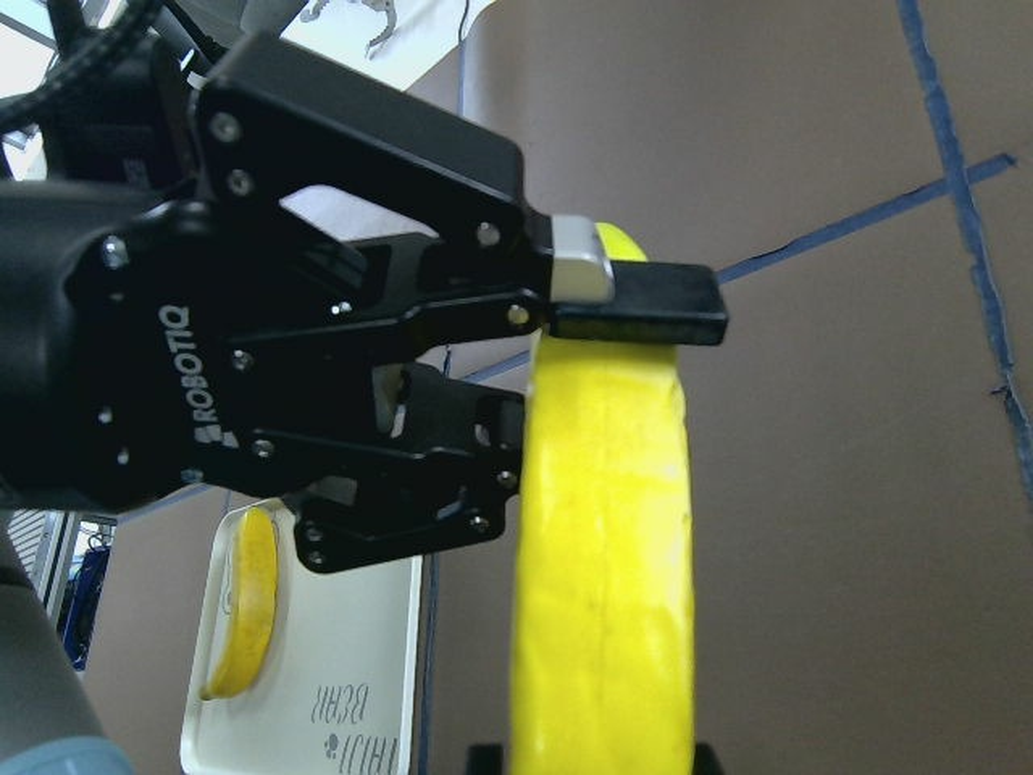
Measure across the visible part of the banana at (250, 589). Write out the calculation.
Actual size: about 17.9 cm
Edge pixels: (229, 696), (267, 511)
Size in the image = sqrt((267 - 229)^2 + (696 - 511)^2) = 189 px
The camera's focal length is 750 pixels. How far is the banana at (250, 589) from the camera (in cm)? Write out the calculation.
Distance from the camera = focal length * actual size / size in the image = 750 * 17.9 / 189 = 71.0 cm
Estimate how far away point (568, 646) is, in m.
0.127
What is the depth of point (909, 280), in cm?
37.1
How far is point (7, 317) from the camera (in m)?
0.152
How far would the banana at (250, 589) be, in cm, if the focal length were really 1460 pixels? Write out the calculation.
Distance from the camera = focal length * actual size / size in the image = 1460 * 17.9 / 189 = 138.3 cm
